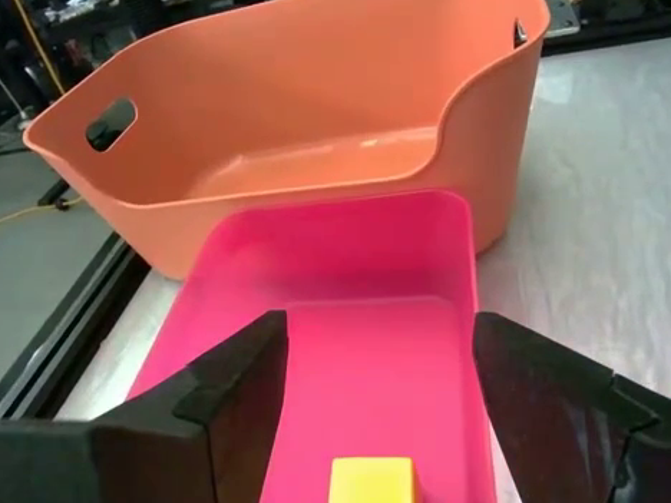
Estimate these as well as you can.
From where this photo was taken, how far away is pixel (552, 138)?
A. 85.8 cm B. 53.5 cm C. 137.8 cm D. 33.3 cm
D
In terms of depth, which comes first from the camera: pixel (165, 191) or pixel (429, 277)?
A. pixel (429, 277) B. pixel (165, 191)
A
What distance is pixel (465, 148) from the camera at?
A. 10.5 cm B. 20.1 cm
B
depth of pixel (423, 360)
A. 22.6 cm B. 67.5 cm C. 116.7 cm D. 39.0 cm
A
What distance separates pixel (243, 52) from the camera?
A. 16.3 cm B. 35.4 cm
B
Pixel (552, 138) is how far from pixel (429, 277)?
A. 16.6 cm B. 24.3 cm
A
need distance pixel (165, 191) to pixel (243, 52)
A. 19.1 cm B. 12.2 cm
B
